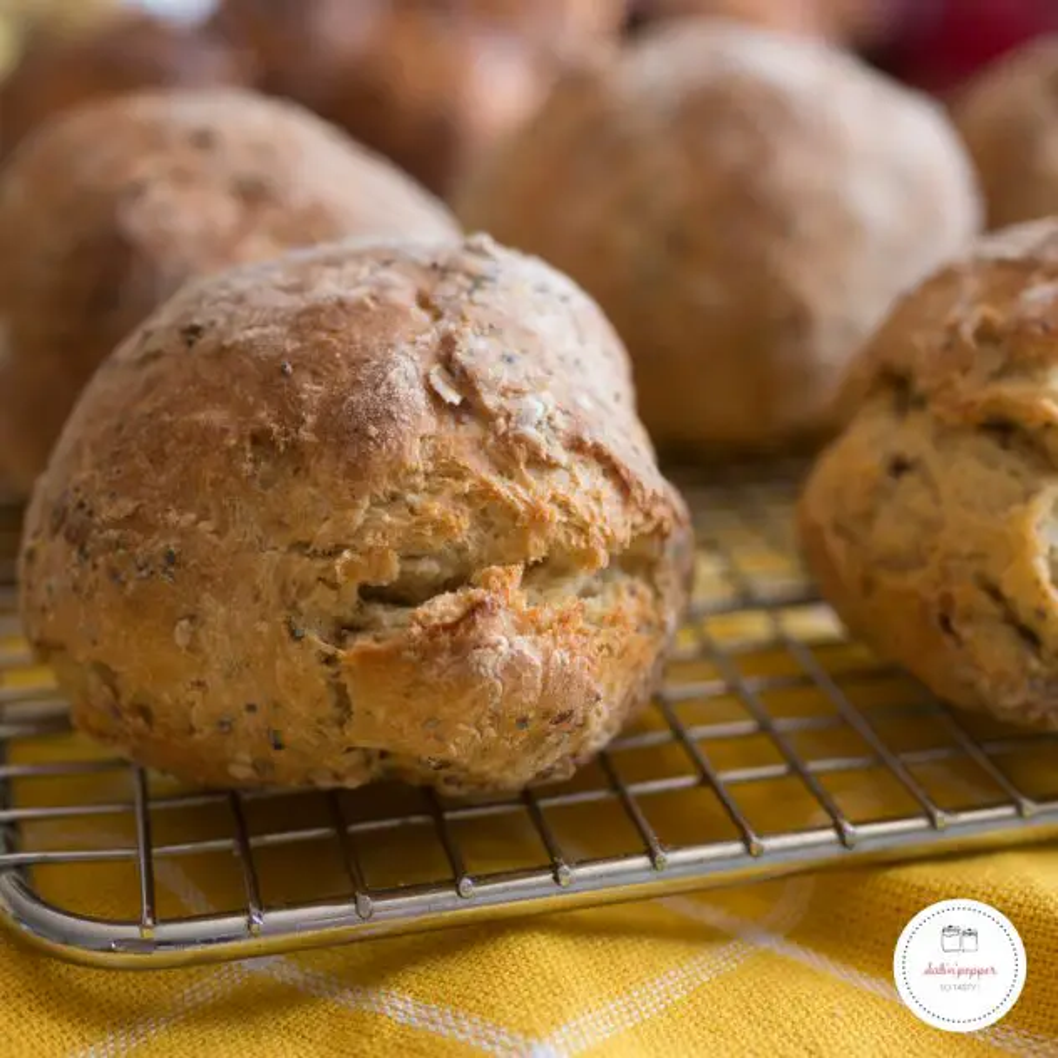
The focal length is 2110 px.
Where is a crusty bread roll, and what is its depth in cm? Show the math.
Location: (357, 529)
Endpoints: (20, 564), (673, 494)
Size in pixels = sqrt((673 - 20)^2 + (564 - 494)^2) = 657 px
True size: about 7.9 cm
Depth = focal length * true size / size in pixels = 2110 * 7.9 / 657 = 25.4 cm
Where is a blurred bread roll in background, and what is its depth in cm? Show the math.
Location: (734, 216)
Endpoints: (467, 181), (955, 251)
Size in pixels = sqrt((955 - 467)^2 + (251 - 181)^2) = 493 px
True size: about 8.8 cm
Depth = focal length * true size / size in pixels = 2110 * 8.8 / 493 = 37.7 cm
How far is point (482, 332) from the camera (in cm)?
26.5
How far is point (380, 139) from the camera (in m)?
0.50
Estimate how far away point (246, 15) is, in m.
0.52
